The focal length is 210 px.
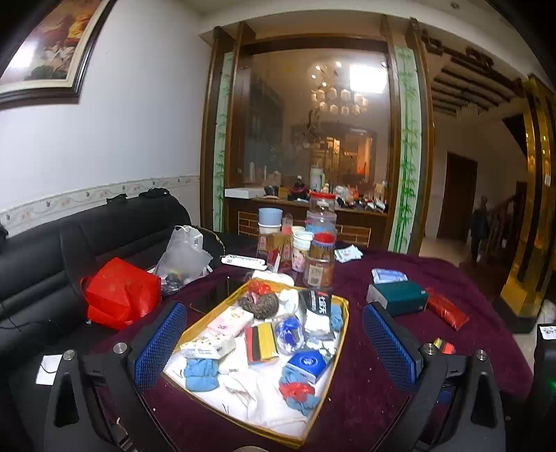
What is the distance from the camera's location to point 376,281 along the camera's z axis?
573 mm

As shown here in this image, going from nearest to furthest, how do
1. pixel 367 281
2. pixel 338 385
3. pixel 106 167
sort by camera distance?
pixel 338 385
pixel 367 281
pixel 106 167

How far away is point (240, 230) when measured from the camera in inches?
65.52

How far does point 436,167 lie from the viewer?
344.1 cm

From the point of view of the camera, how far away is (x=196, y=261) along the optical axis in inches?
40.08

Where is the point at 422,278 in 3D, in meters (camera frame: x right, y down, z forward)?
(0.510, 0.134, 0.601)

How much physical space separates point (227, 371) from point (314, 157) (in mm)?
1531

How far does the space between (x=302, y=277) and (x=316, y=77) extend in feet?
5.031

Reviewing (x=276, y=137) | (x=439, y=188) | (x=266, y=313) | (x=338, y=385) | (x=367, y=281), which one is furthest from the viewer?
(x=439, y=188)

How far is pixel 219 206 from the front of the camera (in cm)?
183.0

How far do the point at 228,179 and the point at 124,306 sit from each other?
123.3 cm

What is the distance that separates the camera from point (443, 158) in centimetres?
331.1

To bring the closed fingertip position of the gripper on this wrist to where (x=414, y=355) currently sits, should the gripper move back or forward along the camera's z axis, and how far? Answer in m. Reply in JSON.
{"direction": "back", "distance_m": 0.072}

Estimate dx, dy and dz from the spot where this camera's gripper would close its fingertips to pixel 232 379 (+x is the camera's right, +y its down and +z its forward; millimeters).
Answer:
(-54, 147, 102)

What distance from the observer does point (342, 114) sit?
1.314 m

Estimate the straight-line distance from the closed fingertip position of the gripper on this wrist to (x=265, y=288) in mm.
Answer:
341

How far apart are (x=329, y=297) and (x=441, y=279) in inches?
20.48

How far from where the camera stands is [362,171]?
55.39 inches

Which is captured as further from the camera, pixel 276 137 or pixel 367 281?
pixel 276 137

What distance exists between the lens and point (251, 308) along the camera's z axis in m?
0.391

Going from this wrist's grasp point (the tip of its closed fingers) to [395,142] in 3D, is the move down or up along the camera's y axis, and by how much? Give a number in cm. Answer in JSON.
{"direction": "up", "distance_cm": 67.1}

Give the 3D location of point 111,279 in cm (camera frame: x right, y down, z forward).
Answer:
(-68.0, 16.5, 69.0)

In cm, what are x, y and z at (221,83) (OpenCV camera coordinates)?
(-46.7, -138.0, 148.0)

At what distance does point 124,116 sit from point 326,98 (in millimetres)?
1449

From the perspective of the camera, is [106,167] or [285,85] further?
[285,85]

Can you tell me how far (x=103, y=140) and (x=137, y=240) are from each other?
2.330 ft

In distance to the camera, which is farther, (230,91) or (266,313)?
(230,91)
